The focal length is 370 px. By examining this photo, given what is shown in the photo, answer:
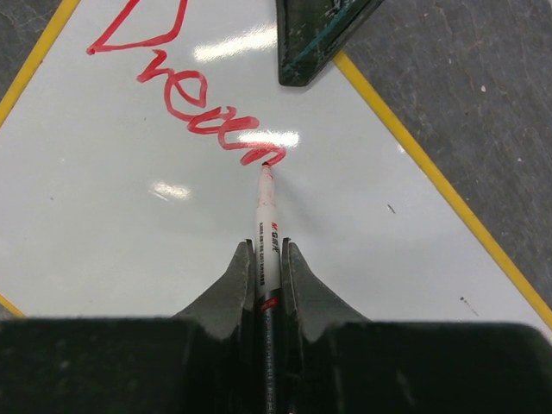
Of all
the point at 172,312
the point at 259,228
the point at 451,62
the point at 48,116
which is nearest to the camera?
the point at 259,228

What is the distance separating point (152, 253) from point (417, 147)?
6.11 inches

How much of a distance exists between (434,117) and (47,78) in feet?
1.230

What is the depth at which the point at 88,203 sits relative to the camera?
21.4 cm

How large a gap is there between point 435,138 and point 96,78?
14.00 inches

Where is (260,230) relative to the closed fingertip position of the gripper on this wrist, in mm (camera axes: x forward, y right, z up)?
(-2, -5, 8)

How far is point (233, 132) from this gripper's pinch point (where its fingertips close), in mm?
64

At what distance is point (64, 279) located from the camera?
0.241 meters

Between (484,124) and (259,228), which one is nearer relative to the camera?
(259,228)

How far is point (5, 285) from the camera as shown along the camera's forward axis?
253 mm

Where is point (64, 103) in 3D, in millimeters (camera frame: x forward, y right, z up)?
(194, -111, 54)

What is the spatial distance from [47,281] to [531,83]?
562mm

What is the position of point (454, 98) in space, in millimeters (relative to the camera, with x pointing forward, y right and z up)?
(429, 207, 125)

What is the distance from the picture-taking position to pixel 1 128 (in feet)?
0.681

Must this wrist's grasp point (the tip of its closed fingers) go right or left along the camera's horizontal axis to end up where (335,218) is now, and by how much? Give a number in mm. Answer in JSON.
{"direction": "right", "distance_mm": 31}

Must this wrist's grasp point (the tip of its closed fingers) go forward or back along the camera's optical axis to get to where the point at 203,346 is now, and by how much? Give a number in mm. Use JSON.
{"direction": "back", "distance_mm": 113}

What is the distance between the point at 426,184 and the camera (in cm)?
17.1

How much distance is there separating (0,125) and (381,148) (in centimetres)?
20.6

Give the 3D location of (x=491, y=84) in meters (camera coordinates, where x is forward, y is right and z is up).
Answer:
(0.447, 0.259, 0.147)

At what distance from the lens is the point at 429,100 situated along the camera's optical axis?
16.47 inches

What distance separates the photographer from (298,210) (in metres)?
0.188

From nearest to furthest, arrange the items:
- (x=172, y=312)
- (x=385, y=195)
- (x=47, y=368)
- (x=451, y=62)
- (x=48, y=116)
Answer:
(x=47, y=368) < (x=385, y=195) < (x=48, y=116) < (x=172, y=312) < (x=451, y=62)

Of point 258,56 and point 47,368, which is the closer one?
point 47,368

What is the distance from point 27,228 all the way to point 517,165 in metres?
0.504

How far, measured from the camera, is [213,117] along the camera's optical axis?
180mm

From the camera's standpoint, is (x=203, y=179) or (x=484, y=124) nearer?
(x=203, y=179)

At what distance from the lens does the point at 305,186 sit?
0.183 meters
